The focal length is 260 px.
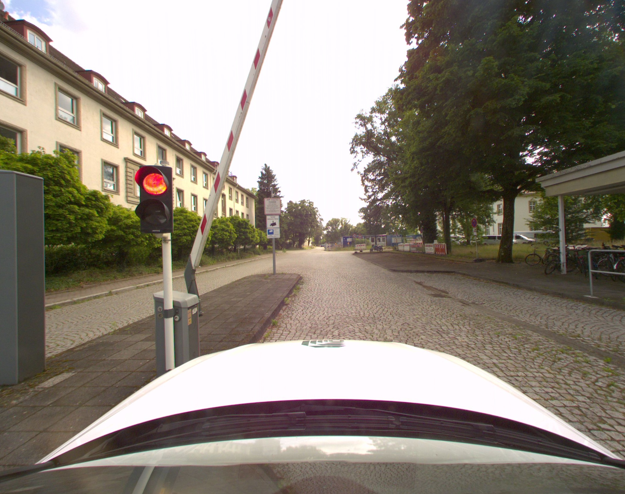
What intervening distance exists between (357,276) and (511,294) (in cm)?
614

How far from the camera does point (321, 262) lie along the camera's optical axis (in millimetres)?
22143

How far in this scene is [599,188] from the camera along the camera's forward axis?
8.53 metres

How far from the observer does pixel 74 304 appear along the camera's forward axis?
8.95 meters

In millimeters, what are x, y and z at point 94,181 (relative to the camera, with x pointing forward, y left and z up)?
(17913, 14709, 4352)

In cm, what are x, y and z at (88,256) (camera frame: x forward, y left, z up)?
(1571, 1316, -57)

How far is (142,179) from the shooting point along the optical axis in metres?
2.32

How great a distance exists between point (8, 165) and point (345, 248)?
48188 millimetres

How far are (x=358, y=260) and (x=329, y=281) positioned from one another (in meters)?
14.6

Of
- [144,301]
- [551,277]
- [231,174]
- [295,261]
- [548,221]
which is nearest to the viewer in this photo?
[231,174]

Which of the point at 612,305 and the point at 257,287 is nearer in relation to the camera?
the point at 612,305

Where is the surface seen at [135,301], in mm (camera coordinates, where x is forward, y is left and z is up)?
(8263, 5492, -1651)

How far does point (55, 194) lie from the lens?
9439 mm

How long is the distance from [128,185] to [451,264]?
24.3 metres

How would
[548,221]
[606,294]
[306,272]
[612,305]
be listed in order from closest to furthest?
[612,305]
[606,294]
[306,272]
[548,221]

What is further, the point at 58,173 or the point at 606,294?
the point at 58,173

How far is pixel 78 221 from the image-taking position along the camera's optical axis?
992cm

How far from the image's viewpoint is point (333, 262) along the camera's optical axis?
21.8 m

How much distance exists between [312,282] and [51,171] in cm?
1010

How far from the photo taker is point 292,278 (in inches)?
422

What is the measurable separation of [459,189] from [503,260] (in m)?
4.72

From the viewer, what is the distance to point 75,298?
9198 millimetres

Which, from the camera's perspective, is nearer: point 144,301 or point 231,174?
point 231,174
